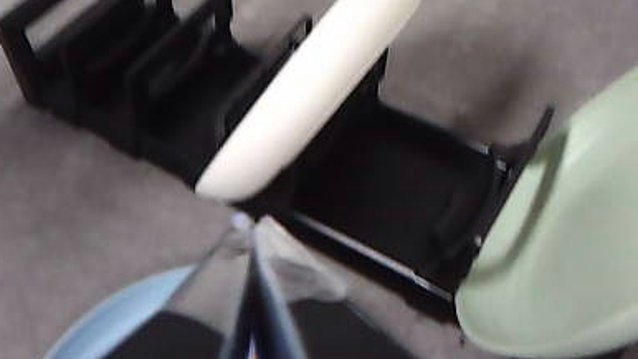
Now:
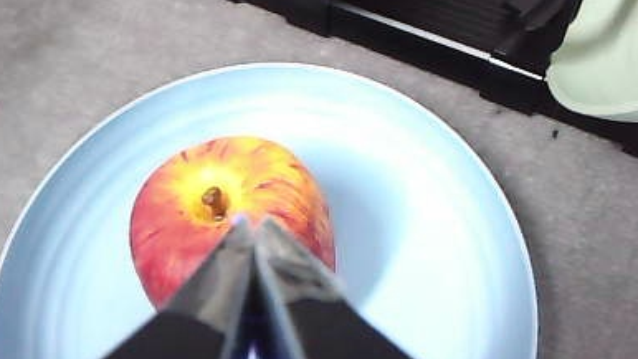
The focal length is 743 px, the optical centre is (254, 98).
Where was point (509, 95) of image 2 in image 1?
[429, 304]
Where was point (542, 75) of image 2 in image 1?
[453, 296]
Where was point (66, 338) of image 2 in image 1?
out of view
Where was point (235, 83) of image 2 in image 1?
hidden
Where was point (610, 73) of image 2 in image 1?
[503, 303]
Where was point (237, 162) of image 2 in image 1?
out of view
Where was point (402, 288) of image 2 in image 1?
out of view
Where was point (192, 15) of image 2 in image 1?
[177, 209]
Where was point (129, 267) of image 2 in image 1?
out of view
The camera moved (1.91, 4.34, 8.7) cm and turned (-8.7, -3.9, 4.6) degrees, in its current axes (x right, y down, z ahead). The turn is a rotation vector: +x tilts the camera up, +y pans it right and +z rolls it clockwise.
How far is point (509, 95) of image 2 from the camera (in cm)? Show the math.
Match in image 1: (429, 304)
Lens distortion: small
With the camera's turn undone = (429, 304) rotated by (8.7, 3.9, -4.6) degrees = (489, 173)
Parallax in y = 173 - 95 = 78 px
Pixels from centre = 173 - 98 = 75 px
Depth = (focal length * move down - pixels from centre * move ahead) / parallax = (743 * 4.34 - 75 * 8.7) / 78 = (3224.62 - 652.5) / 78 = 2572.12 / 78 = 33.0 cm
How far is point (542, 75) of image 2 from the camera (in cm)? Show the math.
Match in image 1: (453, 296)
Lens distortion: small
With the camera's turn undone = (453, 296) rotated by (8.7, 3.9, -4.6) degrees = (513, 164)
Parallax in y = 164 - 75 = 89 px
Pixels from centre = 164 - 98 = 66 px
Depth = (focal length * move down - pixels from centre * move ahead) / parallax = (743 * 4.34 - 66 * 8.7) / 89 = (3224.62 - 574.2) / 89 = 2650.42 / 89 = 29.8 cm
